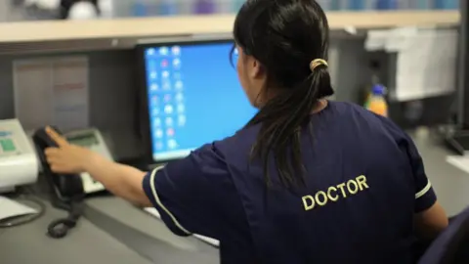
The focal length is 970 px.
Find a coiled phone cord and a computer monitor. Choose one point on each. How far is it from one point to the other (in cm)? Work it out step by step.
Coiled phone cord: at (66, 222), depth ~ 214.2 cm
Computer monitor: at (190, 97), depth ~ 241.5 cm
Gap in the image plane ~ 38.7 cm
Depth gap = 241.5 - 214.2 = 27.3 cm
Total distance = sqrt(gap in the image plane**2 + depth gap**2) = sqrt(38.7**2 + 27.3**2) = 47.4 cm
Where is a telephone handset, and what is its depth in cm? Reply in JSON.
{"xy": [60, 189], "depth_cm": 223.6}
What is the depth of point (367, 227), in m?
1.862
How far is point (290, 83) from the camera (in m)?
1.904
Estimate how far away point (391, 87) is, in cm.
277.5
